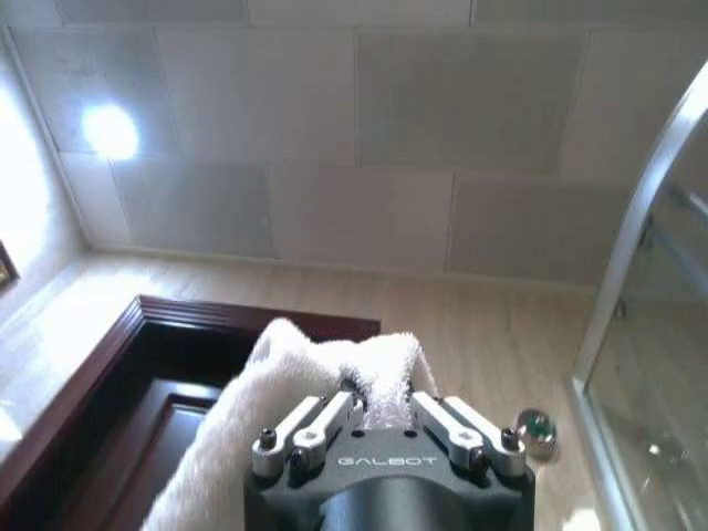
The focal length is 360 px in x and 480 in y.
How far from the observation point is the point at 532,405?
907 mm

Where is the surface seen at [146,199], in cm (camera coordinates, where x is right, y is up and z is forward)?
(-77.7, 19.4, 132.0)

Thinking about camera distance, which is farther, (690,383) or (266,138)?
(266,138)

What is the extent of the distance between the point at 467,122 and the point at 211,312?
88.9cm

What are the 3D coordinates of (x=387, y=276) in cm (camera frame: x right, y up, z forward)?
(10.9, -1.6, 126.9)

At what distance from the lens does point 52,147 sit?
129.2cm

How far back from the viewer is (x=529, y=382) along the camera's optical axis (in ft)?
3.133

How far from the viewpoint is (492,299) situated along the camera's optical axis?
1173mm

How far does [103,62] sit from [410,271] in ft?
3.641

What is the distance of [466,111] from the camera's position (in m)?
1.013

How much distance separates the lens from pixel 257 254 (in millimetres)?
1340

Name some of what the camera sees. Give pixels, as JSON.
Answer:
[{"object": "towel", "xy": [332, 371]}]

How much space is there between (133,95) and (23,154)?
42.4 cm

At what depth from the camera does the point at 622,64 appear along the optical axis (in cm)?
90.4

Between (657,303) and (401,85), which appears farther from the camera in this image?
(401,85)

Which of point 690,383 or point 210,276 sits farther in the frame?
point 210,276

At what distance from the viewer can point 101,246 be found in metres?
1.456

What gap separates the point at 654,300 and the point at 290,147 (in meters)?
0.973
